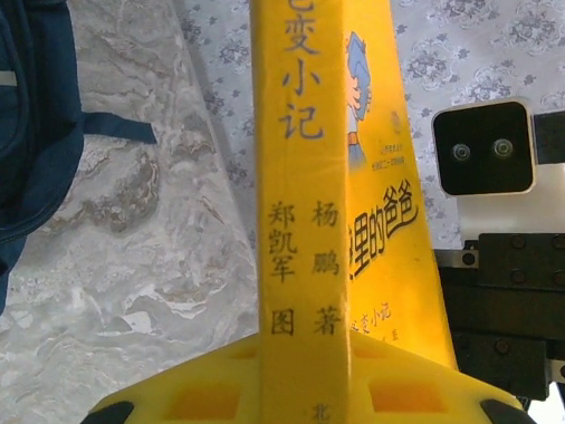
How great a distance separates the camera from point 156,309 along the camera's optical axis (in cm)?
43.2

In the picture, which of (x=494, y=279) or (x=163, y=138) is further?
(x=163, y=138)

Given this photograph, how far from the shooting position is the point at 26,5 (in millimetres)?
305

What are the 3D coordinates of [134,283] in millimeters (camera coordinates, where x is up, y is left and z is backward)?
(-67, 137, -415)

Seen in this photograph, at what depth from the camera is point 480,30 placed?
20.40 inches

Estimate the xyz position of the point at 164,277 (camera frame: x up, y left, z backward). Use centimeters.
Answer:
(-6.6, 11.9, -45.2)

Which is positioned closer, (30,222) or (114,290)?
(30,222)

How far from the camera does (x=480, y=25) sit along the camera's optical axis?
0.52 metres

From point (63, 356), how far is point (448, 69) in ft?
1.70

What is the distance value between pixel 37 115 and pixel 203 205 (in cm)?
26.8

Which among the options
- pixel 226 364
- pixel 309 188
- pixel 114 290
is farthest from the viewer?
pixel 114 290

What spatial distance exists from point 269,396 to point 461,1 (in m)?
0.59

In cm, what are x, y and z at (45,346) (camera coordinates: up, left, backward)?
(-9.7, 17.1, -32.4)

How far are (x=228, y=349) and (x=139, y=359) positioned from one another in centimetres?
35.5

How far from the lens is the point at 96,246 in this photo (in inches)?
15.18

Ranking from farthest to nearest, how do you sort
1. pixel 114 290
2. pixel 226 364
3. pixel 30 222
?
pixel 114 290 > pixel 30 222 > pixel 226 364

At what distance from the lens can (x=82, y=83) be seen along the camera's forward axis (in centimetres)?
41.0

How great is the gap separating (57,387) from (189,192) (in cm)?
25.4

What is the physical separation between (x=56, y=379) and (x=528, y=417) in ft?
1.14

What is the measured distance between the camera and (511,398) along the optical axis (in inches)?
2.49

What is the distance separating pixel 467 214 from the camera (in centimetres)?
21.7

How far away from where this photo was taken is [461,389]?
65 millimetres

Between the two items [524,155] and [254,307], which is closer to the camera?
[524,155]
